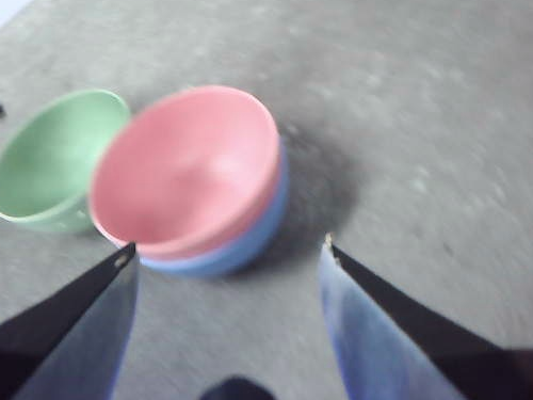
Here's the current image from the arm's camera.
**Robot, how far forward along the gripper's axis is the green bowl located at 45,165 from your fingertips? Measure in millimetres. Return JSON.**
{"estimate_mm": 351}

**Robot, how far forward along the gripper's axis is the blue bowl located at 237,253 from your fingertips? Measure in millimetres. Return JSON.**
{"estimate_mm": 149}

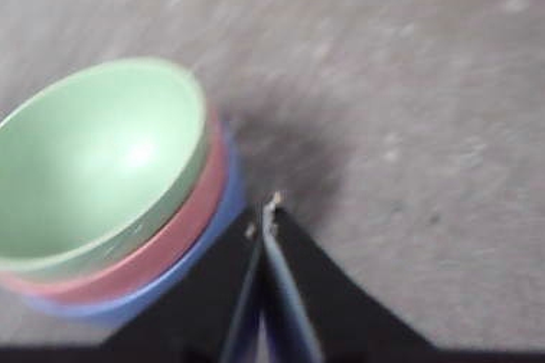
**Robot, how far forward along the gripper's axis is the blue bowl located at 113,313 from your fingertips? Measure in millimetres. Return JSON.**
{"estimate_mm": 152}

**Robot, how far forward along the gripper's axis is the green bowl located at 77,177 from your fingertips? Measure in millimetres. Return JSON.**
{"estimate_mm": 261}

